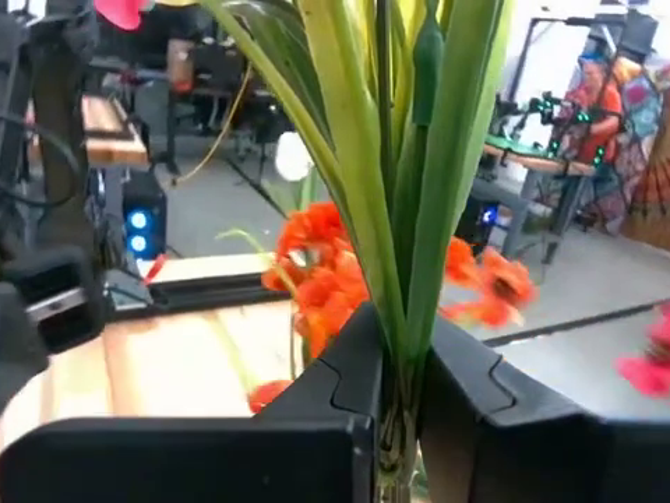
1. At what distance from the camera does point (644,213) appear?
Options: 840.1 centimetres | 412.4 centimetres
412.4 centimetres
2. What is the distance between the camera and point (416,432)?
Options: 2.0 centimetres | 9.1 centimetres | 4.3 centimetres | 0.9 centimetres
9.1 centimetres
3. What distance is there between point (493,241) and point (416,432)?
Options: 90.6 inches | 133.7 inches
133.7 inches
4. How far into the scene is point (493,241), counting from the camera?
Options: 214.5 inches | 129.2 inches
129.2 inches
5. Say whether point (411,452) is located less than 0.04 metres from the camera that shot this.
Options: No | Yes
No
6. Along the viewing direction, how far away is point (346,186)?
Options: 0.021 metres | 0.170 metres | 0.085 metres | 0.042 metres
0.085 metres
